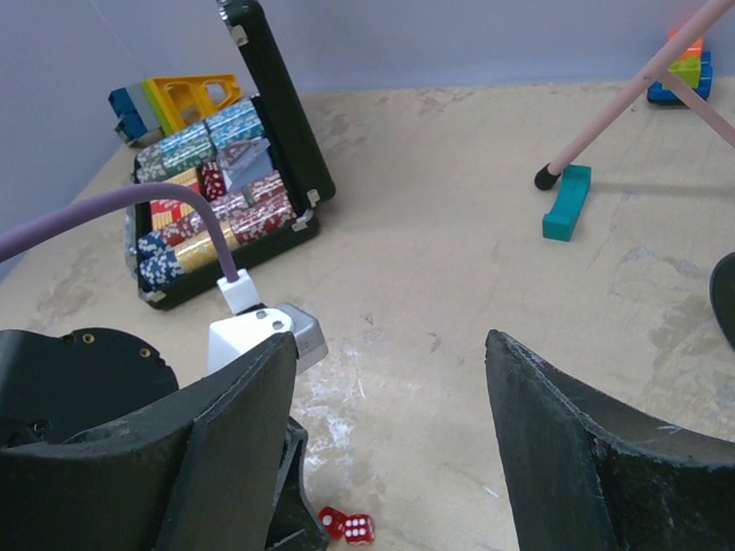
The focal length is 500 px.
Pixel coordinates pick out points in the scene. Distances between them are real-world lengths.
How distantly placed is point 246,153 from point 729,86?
0.54 m

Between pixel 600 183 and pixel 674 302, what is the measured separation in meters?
0.15

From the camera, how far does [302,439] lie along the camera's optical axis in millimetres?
282

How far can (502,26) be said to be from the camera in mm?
595

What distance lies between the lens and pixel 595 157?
1.643ft

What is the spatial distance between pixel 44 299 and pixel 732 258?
73.6 cm

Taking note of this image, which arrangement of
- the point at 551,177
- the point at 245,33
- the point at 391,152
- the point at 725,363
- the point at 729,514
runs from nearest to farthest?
1. the point at 729,514
2. the point at 725,363
3. the point at 245,33
4. the point at 551,177
5. the point at 391,152

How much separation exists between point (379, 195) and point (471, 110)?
165 millimetres

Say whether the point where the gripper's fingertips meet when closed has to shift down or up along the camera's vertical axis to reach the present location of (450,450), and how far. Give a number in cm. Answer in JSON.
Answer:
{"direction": "down", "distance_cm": 10.5}

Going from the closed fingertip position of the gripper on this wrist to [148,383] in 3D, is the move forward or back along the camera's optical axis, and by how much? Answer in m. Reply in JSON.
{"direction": "forward", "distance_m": 0.056}

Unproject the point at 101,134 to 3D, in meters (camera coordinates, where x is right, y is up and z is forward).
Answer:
(-0.447, 0.237, 0.861)

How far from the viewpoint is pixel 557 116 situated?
556 millimetres

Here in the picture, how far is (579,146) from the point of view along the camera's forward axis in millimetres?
432

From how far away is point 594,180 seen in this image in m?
0.48

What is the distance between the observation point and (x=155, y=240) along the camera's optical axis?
574 mm

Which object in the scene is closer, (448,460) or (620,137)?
(448,460)

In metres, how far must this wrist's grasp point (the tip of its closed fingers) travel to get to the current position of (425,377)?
0.28

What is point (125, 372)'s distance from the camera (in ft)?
0.66

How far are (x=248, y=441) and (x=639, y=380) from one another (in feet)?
1.14

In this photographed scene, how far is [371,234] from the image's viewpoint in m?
0.54

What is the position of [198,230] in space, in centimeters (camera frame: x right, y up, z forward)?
(-18.8, 5.0, 56.7)

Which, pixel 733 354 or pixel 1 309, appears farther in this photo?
pixel 1 309

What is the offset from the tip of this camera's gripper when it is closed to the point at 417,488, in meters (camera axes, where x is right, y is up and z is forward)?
(0.032, -0.130, 0.217)

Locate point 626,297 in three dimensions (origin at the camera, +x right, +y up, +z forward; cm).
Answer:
(21.4, -1.9, 40.0)

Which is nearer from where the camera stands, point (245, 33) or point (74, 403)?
point (74, 403)

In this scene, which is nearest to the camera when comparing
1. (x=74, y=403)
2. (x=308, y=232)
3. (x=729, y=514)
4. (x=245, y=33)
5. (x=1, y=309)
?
(x=729, y=514)

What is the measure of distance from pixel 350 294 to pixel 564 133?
0.959ft
